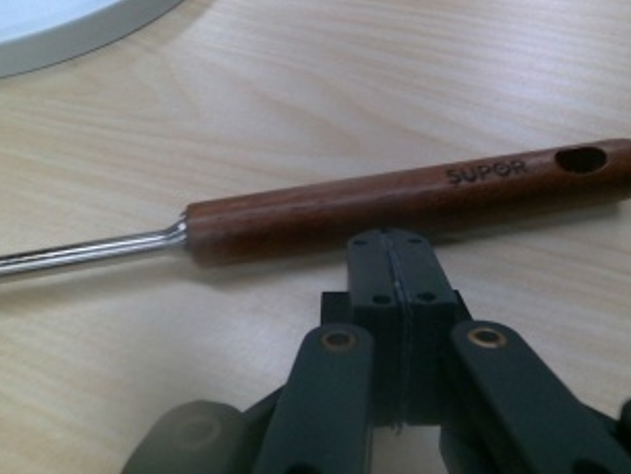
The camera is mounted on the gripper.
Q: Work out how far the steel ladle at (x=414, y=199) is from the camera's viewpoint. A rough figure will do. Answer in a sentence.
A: The steel ladle at (x=414, y=199) appears at a camera distance of 11 centimetres.
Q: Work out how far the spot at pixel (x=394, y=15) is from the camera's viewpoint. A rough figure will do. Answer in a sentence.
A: The spot at pixel (x=394, y=15) appears at a camera distance of 17 centimetres.
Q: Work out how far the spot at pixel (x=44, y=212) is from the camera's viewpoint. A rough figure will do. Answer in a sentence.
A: The spot at pixel (x=44, y=212) appears at a camera distance of 14 centimetres.
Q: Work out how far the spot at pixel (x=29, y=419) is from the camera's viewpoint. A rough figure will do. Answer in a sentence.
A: The spot at pixel (x=29, y=419) appears at a camera distance of 11 centimetres.
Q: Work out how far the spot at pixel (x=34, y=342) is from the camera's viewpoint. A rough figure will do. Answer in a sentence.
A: The spot at pixel (x=34, y=342) appears at a camera distance of 12 centimetres.
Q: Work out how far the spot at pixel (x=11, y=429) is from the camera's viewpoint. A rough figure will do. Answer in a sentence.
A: The spot at pixel (x=11, y=429) appears at a camera distance of 11 centimetres.
